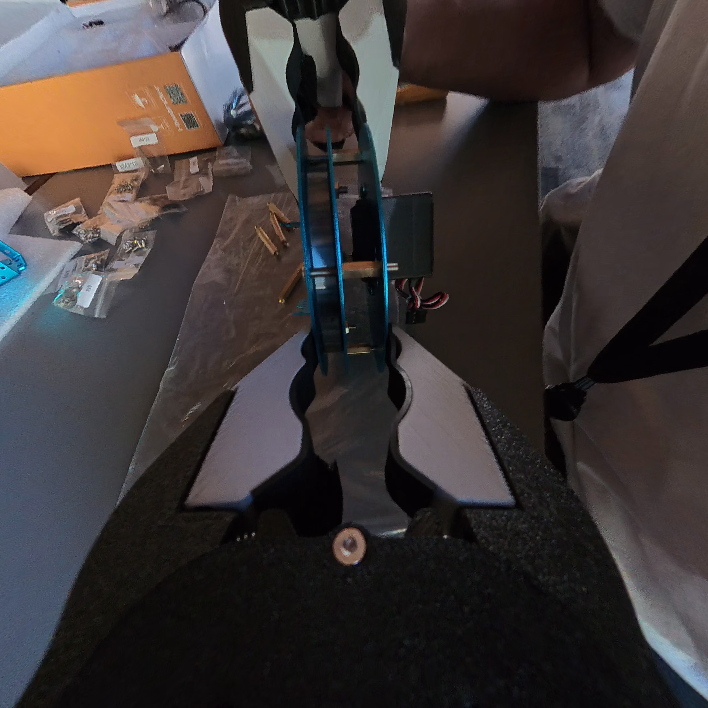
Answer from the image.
Compare the depth of point (442, 382) and point (260, 347). Which is farther? point (260, 347)
Between point (102, 162) and point (289, 111), what's the distance? ~38.0 cm
depth of point (431, 488) Point (431, 488) sits about 6.6 cm away.
What depth would a depth sensor at the camera report for point (618, 158)? 20.0 cm or so.
